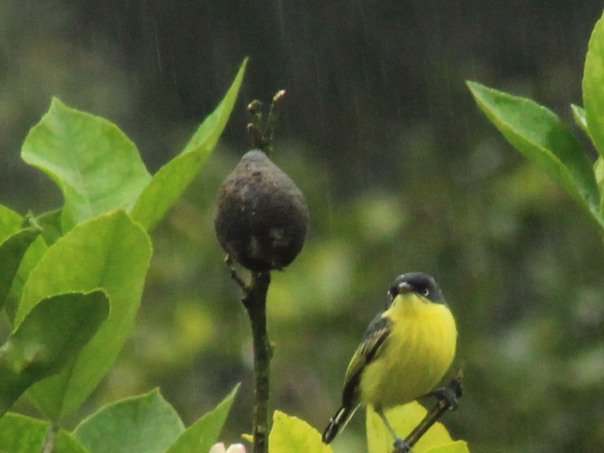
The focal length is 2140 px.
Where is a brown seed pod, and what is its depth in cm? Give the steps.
Position in the image: (261, 214)
Endpoints: (251, 150), (269, 270)
Span in pixels = sqrt((269 - 251)**2 + (270 - 150)**2) = 121 px
True span ~ 4.6 cm
Depth = focal length * true span / span in pixels = 2140 * 4.6 / 121 = 81.4 cm
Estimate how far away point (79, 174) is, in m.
1.15
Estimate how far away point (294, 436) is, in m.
0.97
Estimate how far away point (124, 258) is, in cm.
100.4
